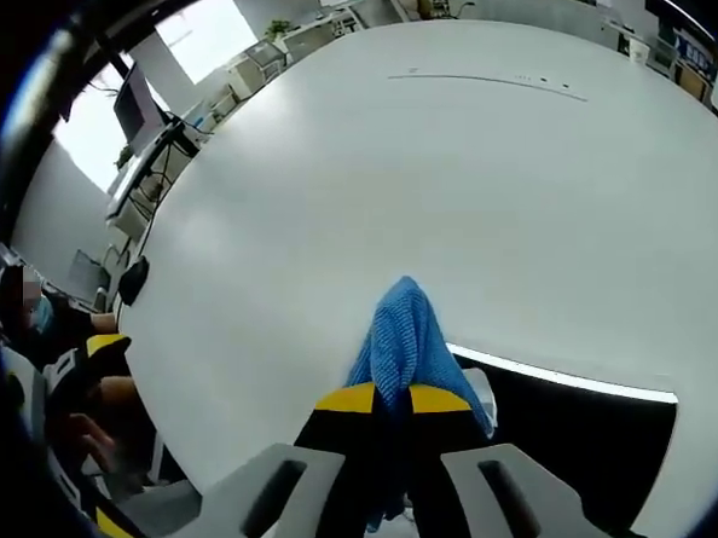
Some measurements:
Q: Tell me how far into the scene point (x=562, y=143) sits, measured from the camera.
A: 0.161m.
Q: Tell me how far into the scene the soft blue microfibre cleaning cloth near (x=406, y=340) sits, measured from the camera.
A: 0.103m.
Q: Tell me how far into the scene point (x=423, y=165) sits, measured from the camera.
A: 0.199m.
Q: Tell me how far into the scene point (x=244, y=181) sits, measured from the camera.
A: 0.295m.
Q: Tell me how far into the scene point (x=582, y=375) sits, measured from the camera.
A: 0.091m.
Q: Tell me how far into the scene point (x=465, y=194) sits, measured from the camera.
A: 0.172m.
